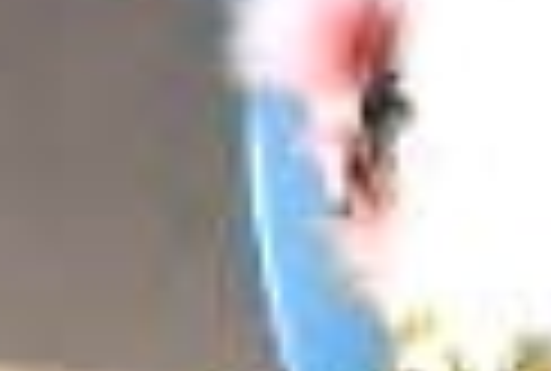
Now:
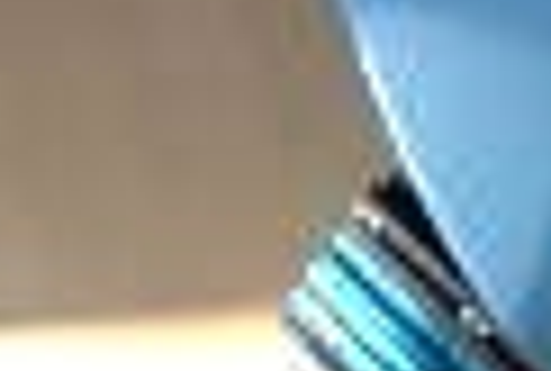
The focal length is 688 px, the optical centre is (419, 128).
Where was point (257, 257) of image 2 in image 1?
[122, 337]
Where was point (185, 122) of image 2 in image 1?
[72, 179]
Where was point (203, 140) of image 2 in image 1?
[88, 202]
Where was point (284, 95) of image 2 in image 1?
[179, 175]
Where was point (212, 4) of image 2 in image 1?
[121, 65]
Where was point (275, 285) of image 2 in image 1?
out of view
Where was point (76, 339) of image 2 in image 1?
out of view
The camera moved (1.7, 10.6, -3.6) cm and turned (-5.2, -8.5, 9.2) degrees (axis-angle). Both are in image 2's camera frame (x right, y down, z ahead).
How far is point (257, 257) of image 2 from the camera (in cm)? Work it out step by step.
In image 1: (122, 337)
Lens distortion: too large to triangulate
Depth ≈ 168.3 cm
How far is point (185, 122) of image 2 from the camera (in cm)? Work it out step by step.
In image 1: (72, 179)
Lens distortion: too large to triangulate
Depth ≈ 171.4 cm
